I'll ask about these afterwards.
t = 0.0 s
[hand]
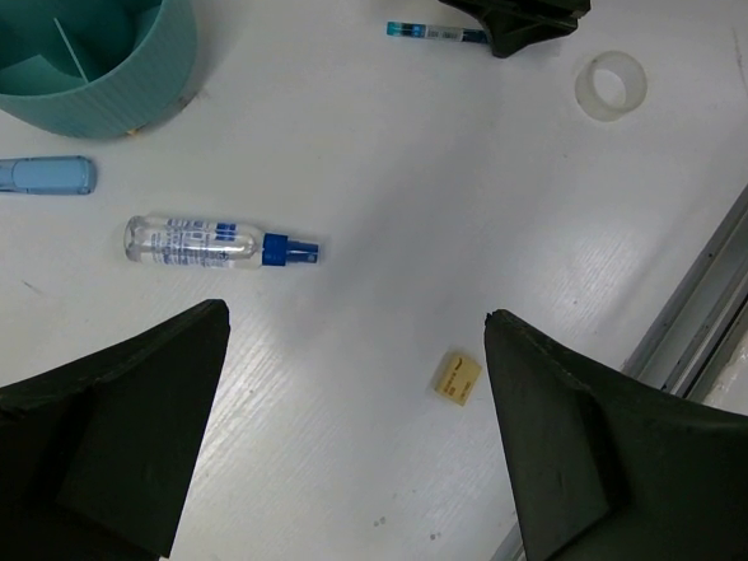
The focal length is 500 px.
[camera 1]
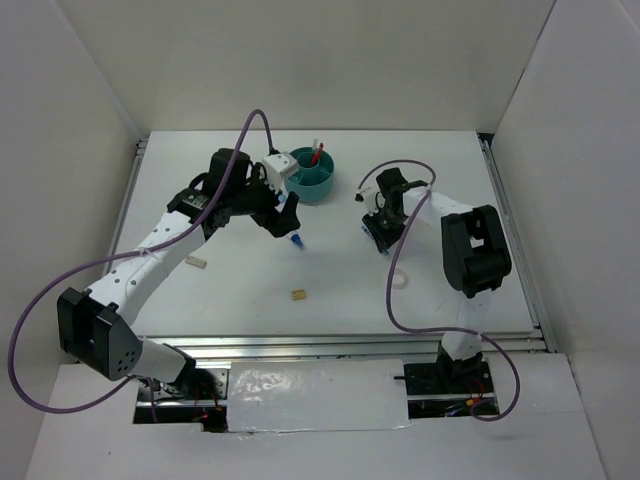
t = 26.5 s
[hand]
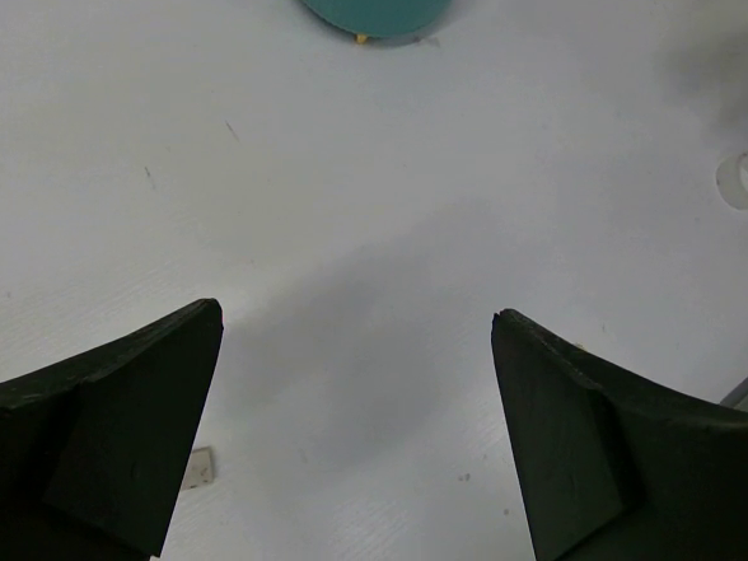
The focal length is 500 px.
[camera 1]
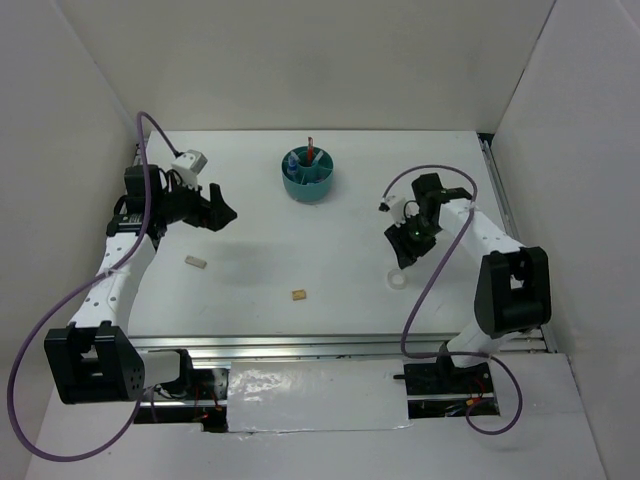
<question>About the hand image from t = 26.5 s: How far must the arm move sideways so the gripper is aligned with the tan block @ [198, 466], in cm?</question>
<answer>The side offset from the fingertips to the tan block @ [198, 466] works out to 10.2 centimetres left.</answer>
